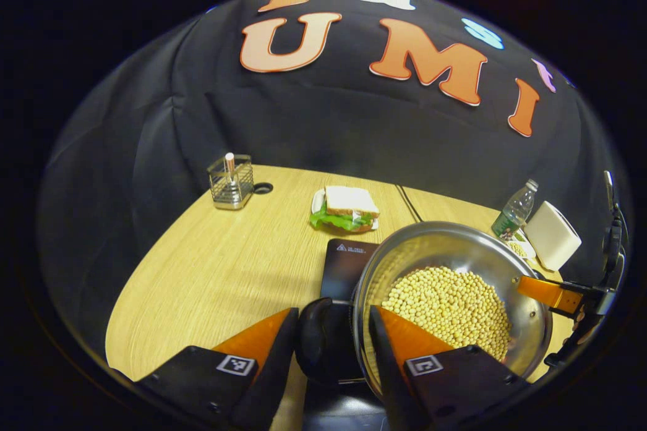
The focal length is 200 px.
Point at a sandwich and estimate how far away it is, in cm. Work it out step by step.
Location: (351, 212)
Edge pixels: (322, 205), (379, 212)
Apparent size = √((379 - 322)² + (212 - 205)²) = 57 px
Real size ≈ 11.6 cm
Depth = focal length · real size / apparent size = 200 · 11.6 / 57 = 40.7 cm
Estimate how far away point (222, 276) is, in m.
0.264
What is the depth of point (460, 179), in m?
0.563
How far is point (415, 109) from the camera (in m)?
0.435
